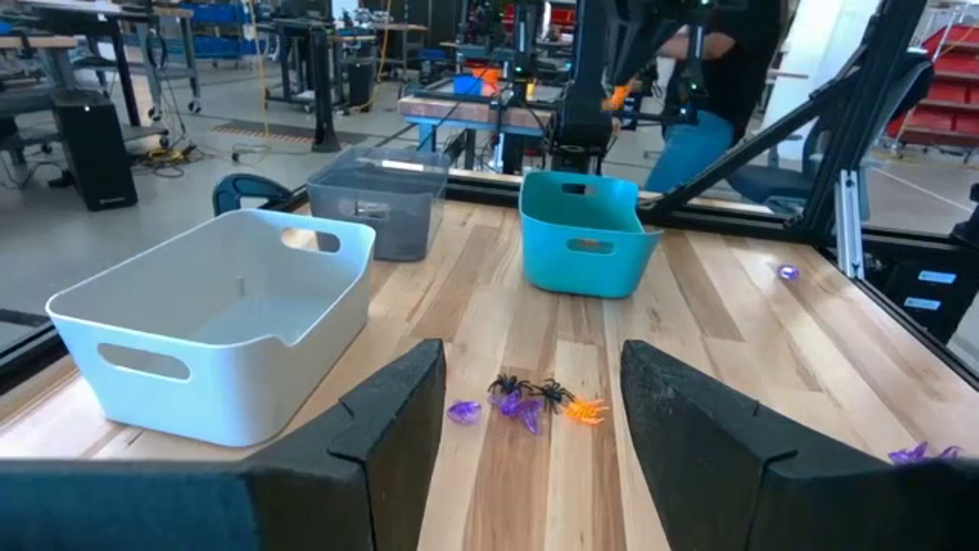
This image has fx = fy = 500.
Is the separation between the black spider at (x=552, y=391) and the tool tip below 0.52 m? Write 1 for yes and 0 for no.
1
How much space is there between your fingertips and the teal bin at (x=597, y=238), in metres? Just the number.
0.377
Does the end effector need a leftward or rightward shift to align with the white bin at (x=208, y=329)?
left
Looking at this photo, what's the depth of the white bin at (x=208, y=329), in metres? Just the number.
0.406
